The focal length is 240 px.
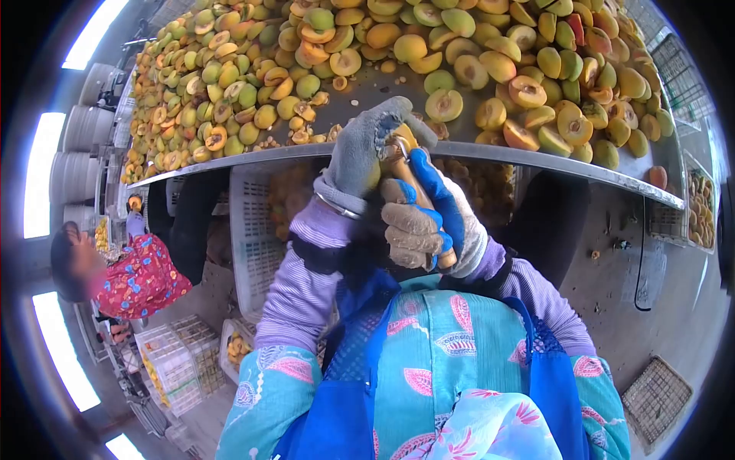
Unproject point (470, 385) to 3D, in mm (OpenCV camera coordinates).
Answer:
(80, 128, 161)

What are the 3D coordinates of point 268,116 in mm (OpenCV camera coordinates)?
(-239, -262, 424)

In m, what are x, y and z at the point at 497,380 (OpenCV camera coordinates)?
(0.102, 0.124, 0.155)

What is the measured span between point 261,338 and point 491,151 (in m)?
0.389

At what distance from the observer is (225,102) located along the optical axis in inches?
16.34

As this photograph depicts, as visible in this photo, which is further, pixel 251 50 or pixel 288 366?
pixel 251 50

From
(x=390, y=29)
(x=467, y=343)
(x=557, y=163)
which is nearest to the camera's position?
(x=467, y=343)

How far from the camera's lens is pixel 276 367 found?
7.81 inches

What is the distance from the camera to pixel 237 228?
66.7 centimetres

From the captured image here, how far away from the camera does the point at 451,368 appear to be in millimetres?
184

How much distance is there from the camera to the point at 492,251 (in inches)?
9.60

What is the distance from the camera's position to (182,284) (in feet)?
2.246

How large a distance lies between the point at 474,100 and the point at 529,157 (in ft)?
0.518

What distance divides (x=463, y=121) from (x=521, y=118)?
10.9cm

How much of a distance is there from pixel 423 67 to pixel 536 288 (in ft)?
1.257

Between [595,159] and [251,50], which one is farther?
[251,50]

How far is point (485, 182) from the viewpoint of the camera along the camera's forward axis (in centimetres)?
48.8

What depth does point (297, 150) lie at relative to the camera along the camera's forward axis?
37.2 cm

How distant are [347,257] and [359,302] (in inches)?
2.51

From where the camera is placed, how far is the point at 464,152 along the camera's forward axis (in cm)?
30.1

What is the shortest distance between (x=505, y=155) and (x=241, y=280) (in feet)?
2.543

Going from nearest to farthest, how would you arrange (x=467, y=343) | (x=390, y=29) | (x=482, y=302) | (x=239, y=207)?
(x=467, y=343), (x=482, y=302), (x=390, y=29), (x=239, y=207)

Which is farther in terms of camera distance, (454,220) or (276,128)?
(276,128)
